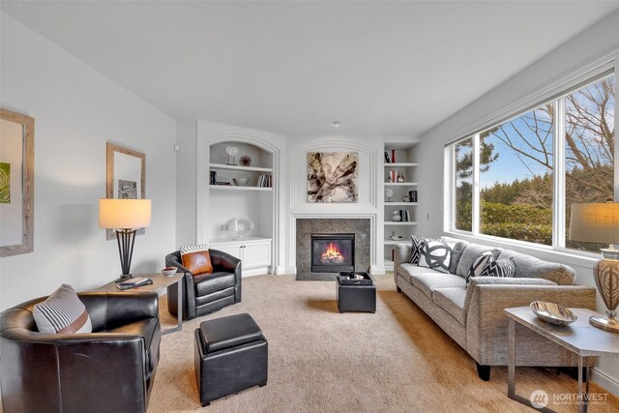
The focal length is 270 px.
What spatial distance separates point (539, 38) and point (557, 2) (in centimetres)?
41

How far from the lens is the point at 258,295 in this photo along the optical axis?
12.7 feet

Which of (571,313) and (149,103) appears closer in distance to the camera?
(571,313)

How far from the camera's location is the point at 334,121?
424 cm

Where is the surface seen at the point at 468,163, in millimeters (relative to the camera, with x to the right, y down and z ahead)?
(2261, -605, 3859)

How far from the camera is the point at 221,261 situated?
143 inches

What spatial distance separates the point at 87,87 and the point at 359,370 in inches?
137

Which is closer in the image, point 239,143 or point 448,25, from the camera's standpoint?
point 448,25

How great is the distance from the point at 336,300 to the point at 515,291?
86.5 inches

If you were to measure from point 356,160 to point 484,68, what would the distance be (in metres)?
2.71

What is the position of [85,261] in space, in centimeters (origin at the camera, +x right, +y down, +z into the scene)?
(-211, 52, 256)

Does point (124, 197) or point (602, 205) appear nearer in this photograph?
point (602, 205)

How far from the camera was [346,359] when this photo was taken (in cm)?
227

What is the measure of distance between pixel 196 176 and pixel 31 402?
327 centimetres

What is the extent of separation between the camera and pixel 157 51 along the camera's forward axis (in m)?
2.30

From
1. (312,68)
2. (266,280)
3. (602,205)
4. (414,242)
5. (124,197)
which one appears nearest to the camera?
(602,205)

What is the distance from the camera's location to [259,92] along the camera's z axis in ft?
10.3

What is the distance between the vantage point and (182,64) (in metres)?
2.51

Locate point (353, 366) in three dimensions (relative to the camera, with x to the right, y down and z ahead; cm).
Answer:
(35, 128, 218)

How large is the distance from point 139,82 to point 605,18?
4.02 m

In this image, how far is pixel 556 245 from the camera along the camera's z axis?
8.06 ft

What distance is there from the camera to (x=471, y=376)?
205 centimetres

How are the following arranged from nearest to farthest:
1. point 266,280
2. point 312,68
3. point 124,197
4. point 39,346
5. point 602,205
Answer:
point 39,346 → point 602,205 → point 312,68 → point 124,197 → point 266,280
